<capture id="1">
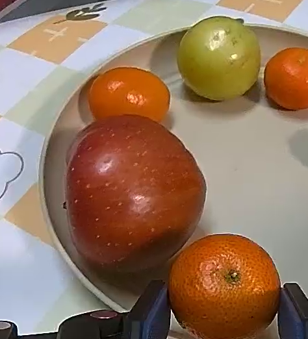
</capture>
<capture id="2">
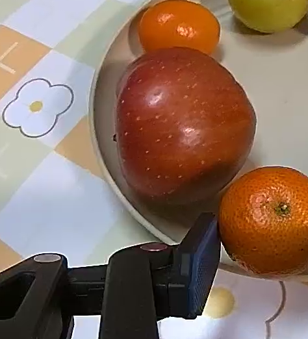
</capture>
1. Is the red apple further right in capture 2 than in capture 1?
yes
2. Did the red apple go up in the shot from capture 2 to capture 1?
no
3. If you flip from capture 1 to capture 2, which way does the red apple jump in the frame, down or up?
up
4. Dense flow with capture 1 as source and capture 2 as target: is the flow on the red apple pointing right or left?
right
